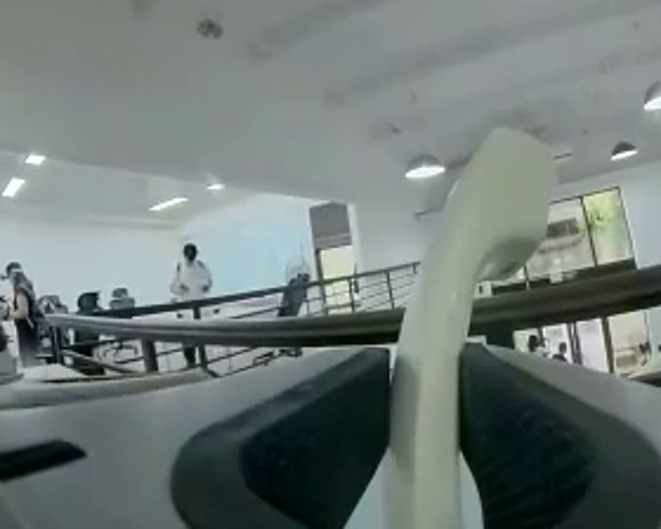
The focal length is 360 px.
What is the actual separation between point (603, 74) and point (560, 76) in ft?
2.259

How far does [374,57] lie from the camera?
12.692 ft

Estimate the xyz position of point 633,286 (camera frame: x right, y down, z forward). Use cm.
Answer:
(55.4, 7.5, 52.4)

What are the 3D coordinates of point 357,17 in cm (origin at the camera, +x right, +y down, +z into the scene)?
(15.9, -254.5, 317.2)

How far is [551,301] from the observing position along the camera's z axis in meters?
0.627

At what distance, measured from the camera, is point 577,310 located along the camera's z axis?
59.8 cm

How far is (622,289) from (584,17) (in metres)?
4.322

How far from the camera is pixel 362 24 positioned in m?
3.297

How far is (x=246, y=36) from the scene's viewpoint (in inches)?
133.66

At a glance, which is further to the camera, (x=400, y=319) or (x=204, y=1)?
(x=204, y=1)

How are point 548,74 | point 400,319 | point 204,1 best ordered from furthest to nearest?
point 548,74
point 204,1
point 400,319

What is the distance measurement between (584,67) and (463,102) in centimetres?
192.2

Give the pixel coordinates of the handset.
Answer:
(470, 260)

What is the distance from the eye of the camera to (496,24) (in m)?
3.154

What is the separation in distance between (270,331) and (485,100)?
5.028 metres

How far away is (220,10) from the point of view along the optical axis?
2952 millimetres

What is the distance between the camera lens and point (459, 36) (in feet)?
11.236
